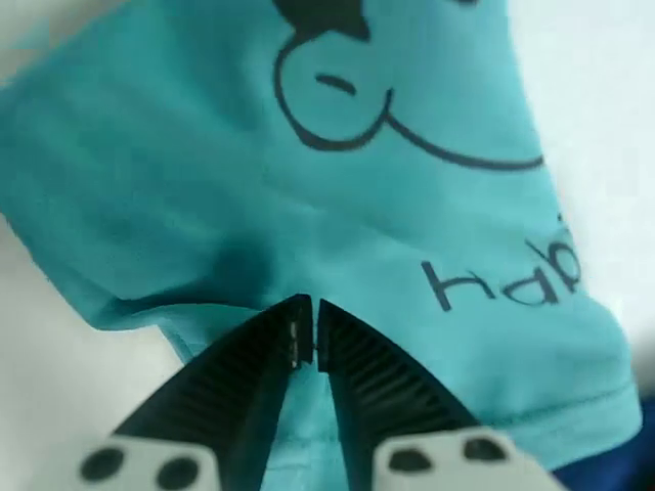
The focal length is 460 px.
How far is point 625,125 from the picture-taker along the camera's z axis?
15.0 cm

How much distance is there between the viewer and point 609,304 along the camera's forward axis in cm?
17.2

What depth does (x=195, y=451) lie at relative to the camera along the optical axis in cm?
7.4

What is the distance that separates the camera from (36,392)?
0.587 feet

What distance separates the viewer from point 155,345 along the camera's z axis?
173mm

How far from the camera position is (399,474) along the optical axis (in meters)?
0.071

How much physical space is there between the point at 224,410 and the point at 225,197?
0.207ft

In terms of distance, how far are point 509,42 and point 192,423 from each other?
0.128m

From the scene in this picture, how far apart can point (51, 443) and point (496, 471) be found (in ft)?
0.618

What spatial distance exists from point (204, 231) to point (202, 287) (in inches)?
0.71

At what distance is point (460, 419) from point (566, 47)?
0.388ft

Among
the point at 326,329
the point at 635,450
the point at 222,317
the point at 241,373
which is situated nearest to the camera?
the point at 241,373

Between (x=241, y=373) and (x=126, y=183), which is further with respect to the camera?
(x=126, y=183)

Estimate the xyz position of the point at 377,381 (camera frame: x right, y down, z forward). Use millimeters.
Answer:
(8, 29, 98)

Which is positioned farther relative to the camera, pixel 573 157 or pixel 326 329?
pixel 573 157

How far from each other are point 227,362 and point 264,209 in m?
0.048

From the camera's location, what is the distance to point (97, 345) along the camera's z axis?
6.79 inches

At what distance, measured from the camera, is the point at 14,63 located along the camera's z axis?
13.8cm

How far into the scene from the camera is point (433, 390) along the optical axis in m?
0.095

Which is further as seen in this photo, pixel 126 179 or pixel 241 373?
pixel 126 179

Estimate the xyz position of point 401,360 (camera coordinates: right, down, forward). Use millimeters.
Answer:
(14, 26, 105)

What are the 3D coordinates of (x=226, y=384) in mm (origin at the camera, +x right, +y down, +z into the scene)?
(-23, 29, 96)

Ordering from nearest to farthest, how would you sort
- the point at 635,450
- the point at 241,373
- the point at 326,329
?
the point at 241,373 → the point at 326,329 → the point at 635,450
